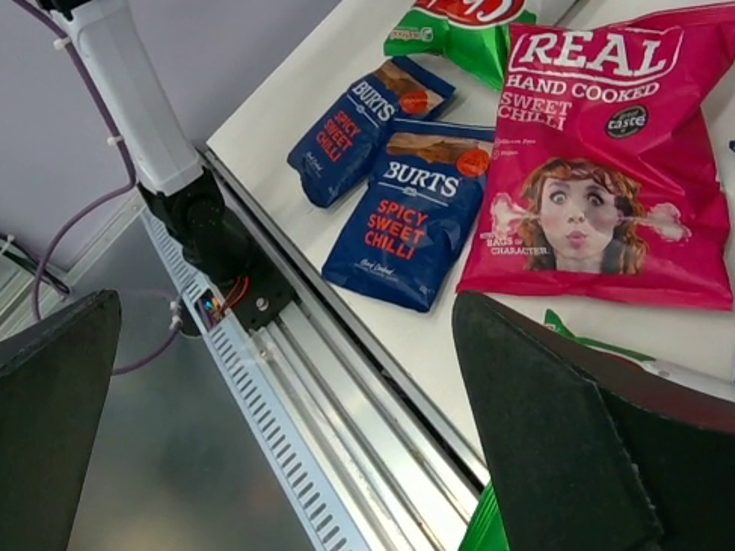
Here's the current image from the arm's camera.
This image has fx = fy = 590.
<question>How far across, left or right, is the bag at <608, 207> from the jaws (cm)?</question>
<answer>23.9 cm to the right.</answer>
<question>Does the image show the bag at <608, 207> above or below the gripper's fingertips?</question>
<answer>Above.</answer>
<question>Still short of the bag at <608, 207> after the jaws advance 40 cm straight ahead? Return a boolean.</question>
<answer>False</answer>
